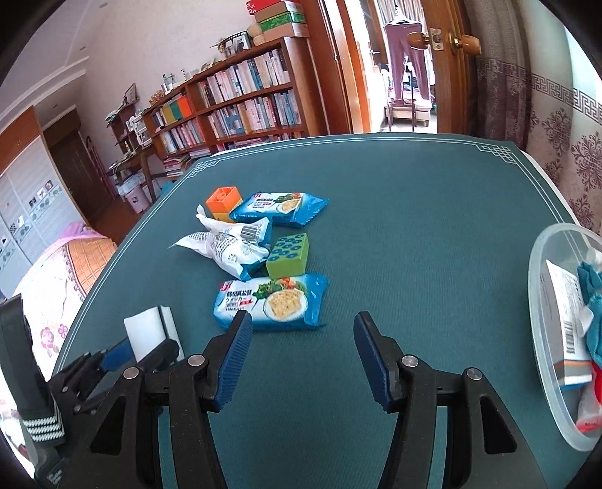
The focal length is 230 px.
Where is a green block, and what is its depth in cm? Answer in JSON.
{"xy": [289, 256], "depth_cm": 18.4}
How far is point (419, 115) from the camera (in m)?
2.360
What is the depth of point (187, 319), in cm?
21.0
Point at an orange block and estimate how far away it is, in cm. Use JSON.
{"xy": [224, 199], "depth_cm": 26.7}
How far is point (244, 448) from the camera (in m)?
0.117
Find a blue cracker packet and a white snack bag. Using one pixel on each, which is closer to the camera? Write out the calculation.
Blue cracker packet: pixel (271, 301), depth ~ 17.5 cm
White snack bag: pixel (225, 248), depth ~ 20.0 cm
Compare the depths: 17.5 < 20.0
Closer: blue cracker packet
